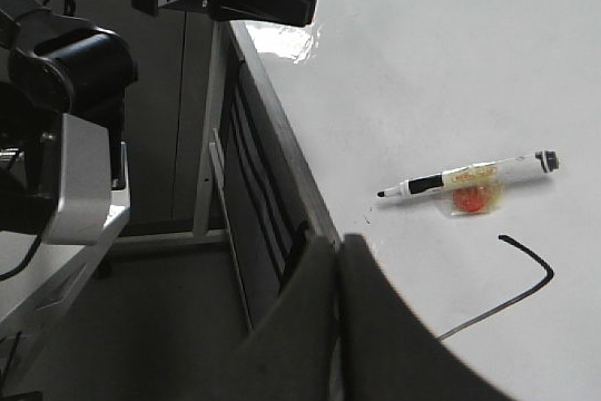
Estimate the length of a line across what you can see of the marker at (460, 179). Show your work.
Actual size ≈ 13.9 cm
Opposite edges: (377, 195), (558, 161)
Size in pixels = √((558 - 377)² + (195 - 161)²) = 184 px
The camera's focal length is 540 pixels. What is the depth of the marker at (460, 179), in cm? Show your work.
Distance = focal length · actual size / size in pixels = 540 · 13.9 / 184 = 40.8 cm
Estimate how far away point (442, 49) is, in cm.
52.4
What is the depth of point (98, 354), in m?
1.174
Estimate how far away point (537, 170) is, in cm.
39.5
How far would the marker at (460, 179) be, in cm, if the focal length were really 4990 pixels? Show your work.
Distance = focal length · actual size / size in pixels = 4990 · 13.9 / 184 = 377.0 cm
